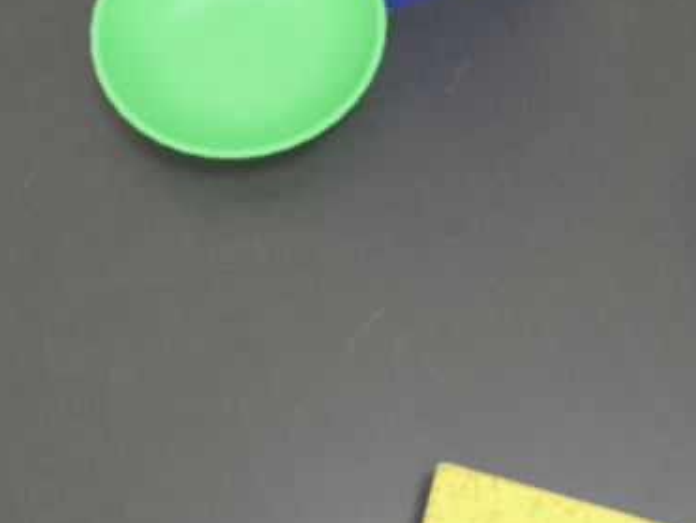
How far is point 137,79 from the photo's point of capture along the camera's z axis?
0.544 meters

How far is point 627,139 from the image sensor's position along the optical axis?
54.3 cm

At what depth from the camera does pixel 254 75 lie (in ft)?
1.816

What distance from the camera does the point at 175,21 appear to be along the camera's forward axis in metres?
0.563
